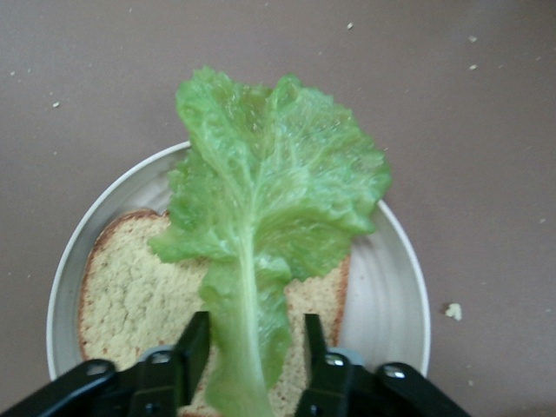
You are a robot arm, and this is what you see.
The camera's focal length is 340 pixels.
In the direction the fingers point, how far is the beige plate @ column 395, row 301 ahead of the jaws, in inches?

0.7 in ahead.

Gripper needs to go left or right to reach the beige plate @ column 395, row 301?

Easy: right.

